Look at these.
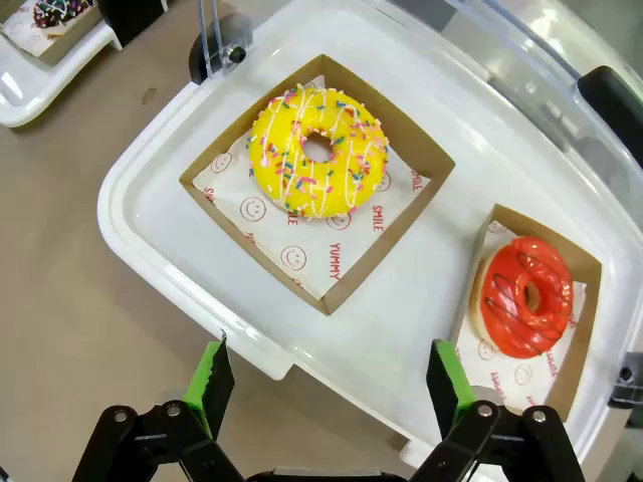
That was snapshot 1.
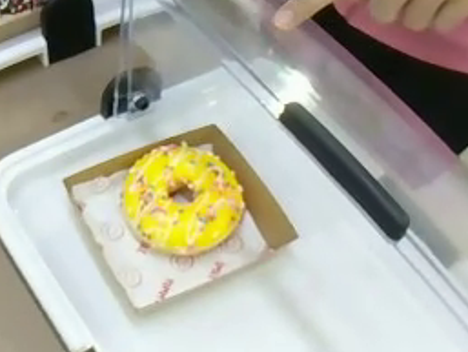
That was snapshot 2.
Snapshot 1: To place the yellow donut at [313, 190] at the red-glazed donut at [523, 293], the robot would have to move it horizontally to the right in the image.
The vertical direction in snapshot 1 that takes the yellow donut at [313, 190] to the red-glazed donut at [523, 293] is down.
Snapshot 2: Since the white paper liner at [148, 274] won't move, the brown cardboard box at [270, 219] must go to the left in the image to meet it.
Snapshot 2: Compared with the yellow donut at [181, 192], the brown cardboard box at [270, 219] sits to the right in the photo.
